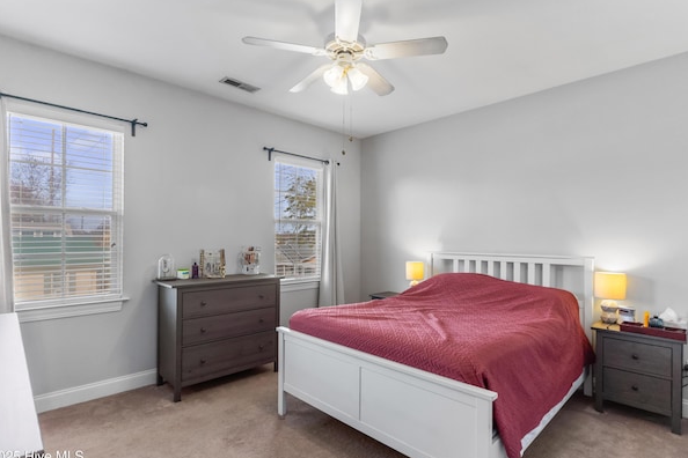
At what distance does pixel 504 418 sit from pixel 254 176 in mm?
3336

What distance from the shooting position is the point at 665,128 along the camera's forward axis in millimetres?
2925

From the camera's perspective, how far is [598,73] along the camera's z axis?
3.18 metres

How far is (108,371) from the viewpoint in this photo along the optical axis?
314 centimetres

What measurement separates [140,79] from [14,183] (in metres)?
1.31

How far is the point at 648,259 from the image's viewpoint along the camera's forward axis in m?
2.97

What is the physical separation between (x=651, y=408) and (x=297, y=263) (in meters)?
3.54

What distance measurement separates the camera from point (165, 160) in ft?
11.4

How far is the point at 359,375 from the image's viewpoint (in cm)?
228

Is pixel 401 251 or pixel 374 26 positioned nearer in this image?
pixel 374 26

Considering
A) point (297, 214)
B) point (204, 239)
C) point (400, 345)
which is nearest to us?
point (400, 345)

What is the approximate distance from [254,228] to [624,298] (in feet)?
11.7

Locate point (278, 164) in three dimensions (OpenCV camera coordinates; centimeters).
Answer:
(-78, -77, 443)

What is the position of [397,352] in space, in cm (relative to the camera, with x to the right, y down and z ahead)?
(31, 71, 211)

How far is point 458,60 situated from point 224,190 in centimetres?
255

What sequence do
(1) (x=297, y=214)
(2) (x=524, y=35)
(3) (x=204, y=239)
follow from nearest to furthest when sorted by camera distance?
(2) (x=524, y=35) → (3) (x=204, y=239) → (1) (x=297, y=214)

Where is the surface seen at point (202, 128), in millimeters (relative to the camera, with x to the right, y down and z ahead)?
(-1422, -1004, 3733)

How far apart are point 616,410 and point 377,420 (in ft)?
6.92

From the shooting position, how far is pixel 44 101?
287 centimetres

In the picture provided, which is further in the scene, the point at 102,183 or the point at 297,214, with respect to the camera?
the point at 297,214

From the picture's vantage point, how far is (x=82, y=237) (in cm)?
304

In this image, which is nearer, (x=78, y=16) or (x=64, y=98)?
(x=78, y=16)

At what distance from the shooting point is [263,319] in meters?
3.65
